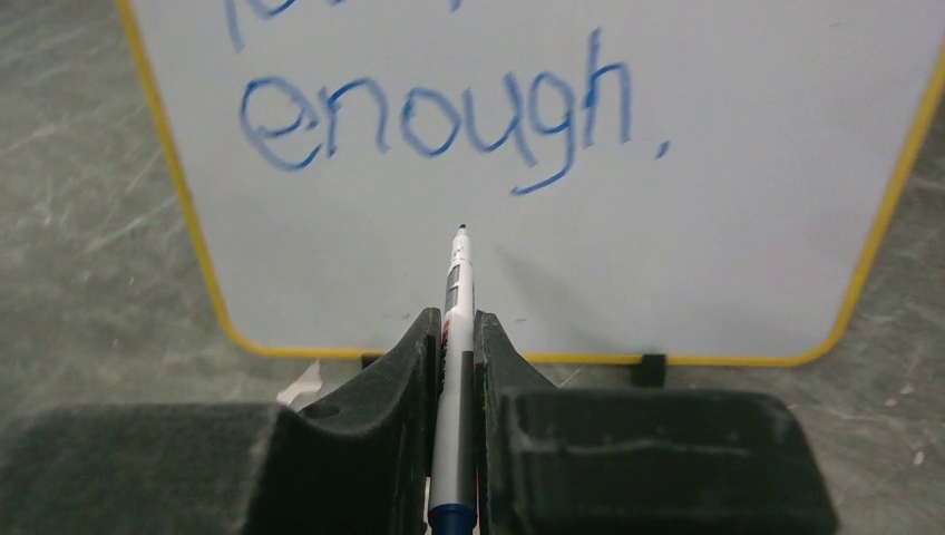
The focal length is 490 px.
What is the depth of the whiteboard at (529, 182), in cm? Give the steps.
True span ≈ 34.9 cm
Endpoints: (177, 182), (903, 182)
Apparent span = 903 - 177 = 726 px
Distance from the camera = focal length * true span / apparent span = 490 * 34.9 / 726 = 23.6 cm
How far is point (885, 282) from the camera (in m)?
0.32
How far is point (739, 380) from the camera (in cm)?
29.6
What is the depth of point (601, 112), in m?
0.21
